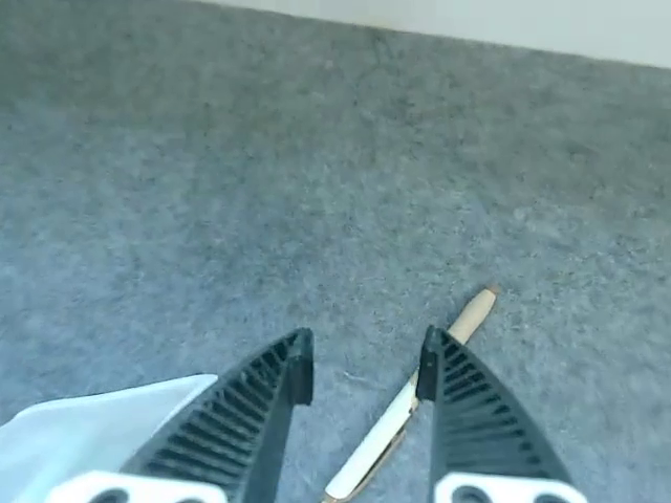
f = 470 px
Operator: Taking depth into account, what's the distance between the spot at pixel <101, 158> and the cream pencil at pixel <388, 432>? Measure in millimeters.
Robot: 273
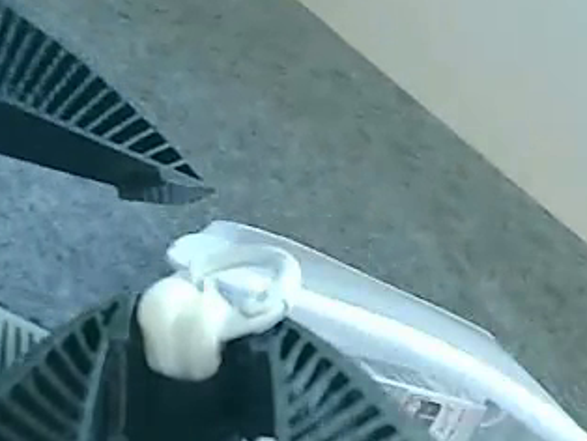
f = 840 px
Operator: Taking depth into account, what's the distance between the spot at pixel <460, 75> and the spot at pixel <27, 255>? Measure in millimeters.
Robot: 301
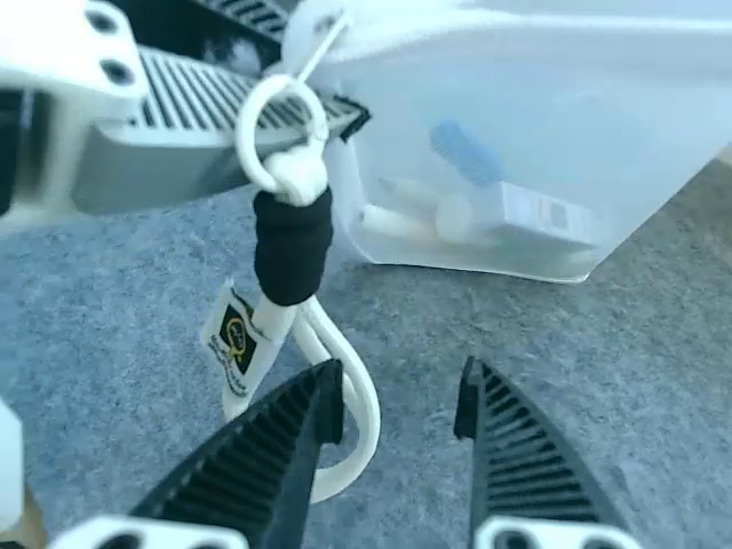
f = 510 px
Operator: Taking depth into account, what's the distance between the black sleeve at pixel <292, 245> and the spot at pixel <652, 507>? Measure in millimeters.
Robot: 201
